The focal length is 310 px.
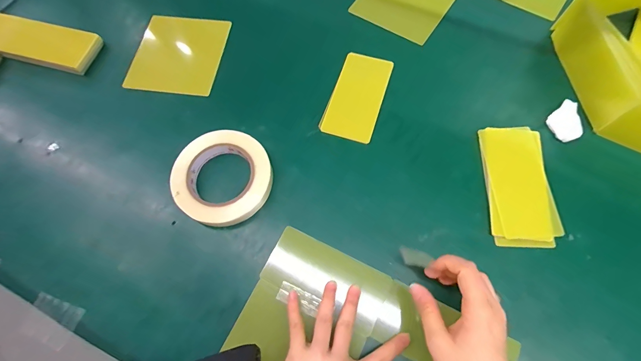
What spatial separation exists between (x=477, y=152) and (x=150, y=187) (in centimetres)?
41.9

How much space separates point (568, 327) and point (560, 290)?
37mm

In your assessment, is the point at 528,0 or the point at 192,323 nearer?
the point at 192,323

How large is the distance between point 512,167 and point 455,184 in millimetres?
70

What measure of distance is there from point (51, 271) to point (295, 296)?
11.78 inches

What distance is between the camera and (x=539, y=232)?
1.173ft

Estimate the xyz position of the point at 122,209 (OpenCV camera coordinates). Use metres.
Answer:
(-0.247, 0.036, 0.392)

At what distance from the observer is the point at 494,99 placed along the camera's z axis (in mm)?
429

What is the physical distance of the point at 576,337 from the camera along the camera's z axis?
1.067 ft

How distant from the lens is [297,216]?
0.388m

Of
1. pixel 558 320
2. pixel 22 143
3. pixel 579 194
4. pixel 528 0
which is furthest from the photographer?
pixel 528 0

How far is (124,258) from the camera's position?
381 mm

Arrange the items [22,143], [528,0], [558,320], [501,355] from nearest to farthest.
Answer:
[501,355] < [558,320] < [22,143] < [528,0]

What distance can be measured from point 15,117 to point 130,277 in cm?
29.8

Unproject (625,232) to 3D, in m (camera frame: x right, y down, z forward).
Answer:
(0.351, 0.060, 0.362)

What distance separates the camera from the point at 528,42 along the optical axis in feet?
1.523

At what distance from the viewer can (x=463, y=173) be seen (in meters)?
0.393

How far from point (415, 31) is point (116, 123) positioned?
45.2cm

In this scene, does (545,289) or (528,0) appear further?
(528,0)

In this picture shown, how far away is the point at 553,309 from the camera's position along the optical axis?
336 mm

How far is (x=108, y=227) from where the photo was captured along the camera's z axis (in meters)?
0.389

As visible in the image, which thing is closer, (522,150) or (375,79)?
(522,150)

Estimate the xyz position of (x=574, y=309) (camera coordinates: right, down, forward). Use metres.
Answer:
(0.272, 0.138, 0.337)
